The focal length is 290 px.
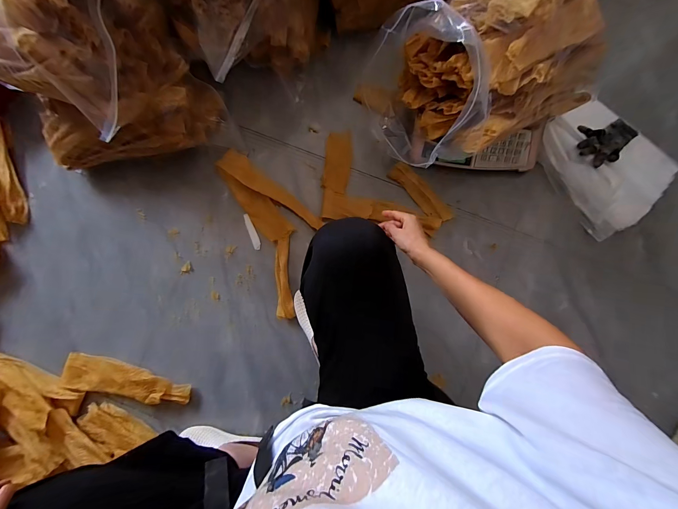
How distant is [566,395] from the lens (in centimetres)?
23.7

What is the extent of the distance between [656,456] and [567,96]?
0.713m

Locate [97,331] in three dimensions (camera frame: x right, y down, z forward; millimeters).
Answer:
(-625, 198, 749)

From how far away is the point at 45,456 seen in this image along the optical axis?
2.171 ft

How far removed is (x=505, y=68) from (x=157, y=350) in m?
0.984

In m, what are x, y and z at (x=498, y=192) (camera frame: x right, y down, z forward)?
(0.438, -0.170, 0.796)

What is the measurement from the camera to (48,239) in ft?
2.473

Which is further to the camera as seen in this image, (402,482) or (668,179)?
(668,179)

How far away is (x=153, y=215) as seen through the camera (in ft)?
2.573

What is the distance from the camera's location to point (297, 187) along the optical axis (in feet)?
2.592

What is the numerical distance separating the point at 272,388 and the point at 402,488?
60.9 centimetres

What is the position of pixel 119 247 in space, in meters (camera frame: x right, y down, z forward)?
(-0.580, -0.019, 0.765)

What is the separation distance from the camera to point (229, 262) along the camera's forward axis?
0.771 metres

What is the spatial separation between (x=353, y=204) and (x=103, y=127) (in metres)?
0.537

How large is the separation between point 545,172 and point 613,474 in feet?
2.692

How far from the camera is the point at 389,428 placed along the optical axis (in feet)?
0.876

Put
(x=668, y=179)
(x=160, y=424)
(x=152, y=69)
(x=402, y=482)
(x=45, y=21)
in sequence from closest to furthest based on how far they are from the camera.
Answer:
1. (x=402, y=482)
2. (x=45, y=21)
3. (x=152, y=69)
4. (x=160, y=424)
5. (x=668, y=179)

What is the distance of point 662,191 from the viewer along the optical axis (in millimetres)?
792

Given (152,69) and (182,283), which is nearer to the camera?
(152,69)

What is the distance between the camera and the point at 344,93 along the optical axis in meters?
0.872

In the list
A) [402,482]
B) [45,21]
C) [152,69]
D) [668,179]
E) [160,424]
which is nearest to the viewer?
[402,482]

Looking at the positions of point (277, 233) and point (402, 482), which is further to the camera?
point (277, 233)

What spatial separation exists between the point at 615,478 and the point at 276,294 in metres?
0.680
